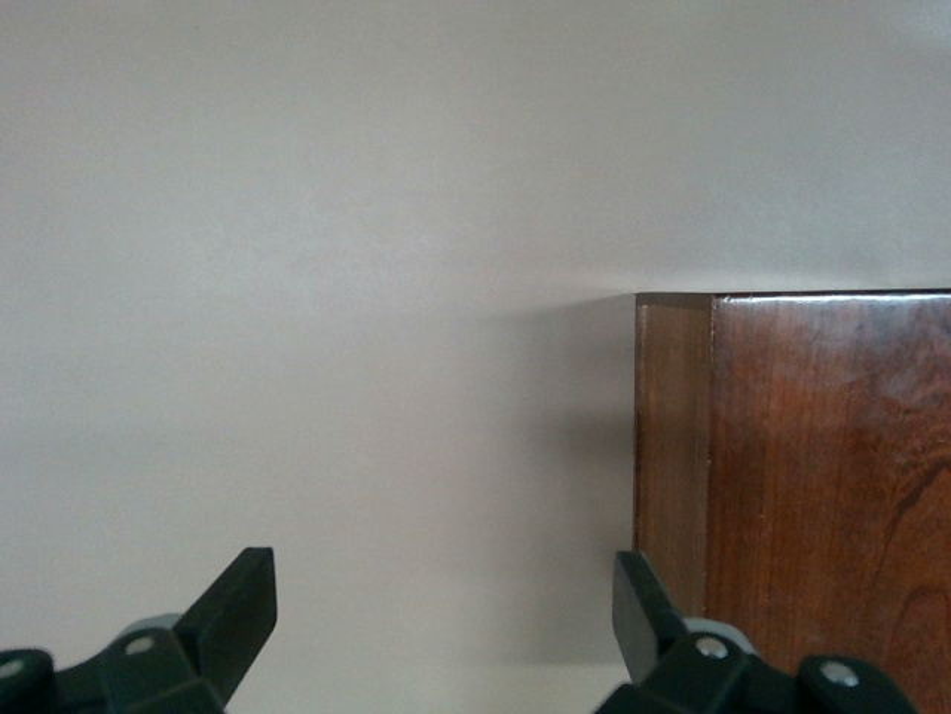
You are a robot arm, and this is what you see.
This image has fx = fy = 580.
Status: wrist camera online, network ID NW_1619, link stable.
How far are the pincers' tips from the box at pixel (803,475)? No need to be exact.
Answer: I'd put it at 32 cm.
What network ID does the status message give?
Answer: NW_1619
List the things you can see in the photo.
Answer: Two black gripper fingers, a glossy brown wooden object, a pale plain surface.
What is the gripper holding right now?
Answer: Nothing, as far as can be seen.
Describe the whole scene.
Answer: Two black gripper fingers reach in from the bottom corners, spread apart with a gap between them. On the right is a glossy reddish-brown wooden object with straight edges and visible grain. Behind it is a plain, pale greyish surface with a soft shadow beside the wood.
